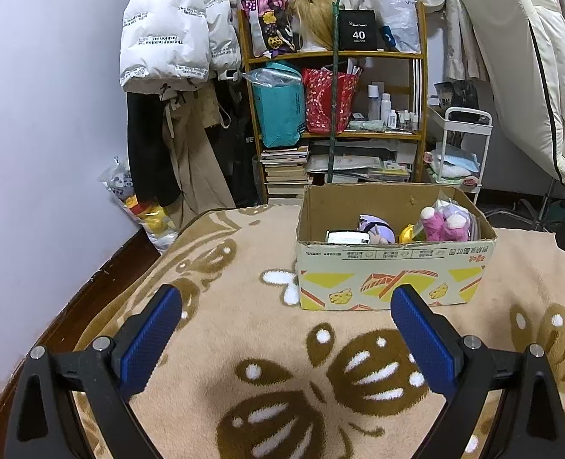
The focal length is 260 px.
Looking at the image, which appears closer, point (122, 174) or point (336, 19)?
point (336, 19)

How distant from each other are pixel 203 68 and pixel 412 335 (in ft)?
2.730

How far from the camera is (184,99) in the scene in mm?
854

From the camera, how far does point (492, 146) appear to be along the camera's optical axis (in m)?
1.000

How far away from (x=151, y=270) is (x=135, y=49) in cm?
59.3

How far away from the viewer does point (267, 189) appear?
45.23 inches

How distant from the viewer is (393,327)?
0.290 meters

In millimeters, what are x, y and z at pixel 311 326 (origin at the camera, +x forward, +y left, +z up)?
(308, -35, -120)

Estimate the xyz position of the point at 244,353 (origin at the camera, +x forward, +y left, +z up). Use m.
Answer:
(0.284, 0.044, -0.147)

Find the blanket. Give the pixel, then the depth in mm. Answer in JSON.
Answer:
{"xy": [247, 318], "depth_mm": 328}

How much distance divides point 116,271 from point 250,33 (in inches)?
46.62

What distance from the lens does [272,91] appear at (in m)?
0.843

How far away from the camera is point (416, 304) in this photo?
0.090 m

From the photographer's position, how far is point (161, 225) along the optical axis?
1.069 metres

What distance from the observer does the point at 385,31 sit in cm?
71.8

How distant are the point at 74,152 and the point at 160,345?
43.19 inches

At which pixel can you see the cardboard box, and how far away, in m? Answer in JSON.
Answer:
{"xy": [392, 275], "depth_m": 0.275}

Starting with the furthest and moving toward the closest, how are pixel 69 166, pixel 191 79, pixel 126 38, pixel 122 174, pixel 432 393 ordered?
pixel 122 174 → pixel 69 166 → pixel 191 79 → pixel 126 38 → pixel 432 393

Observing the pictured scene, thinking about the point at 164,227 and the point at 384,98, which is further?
the point at 164,227
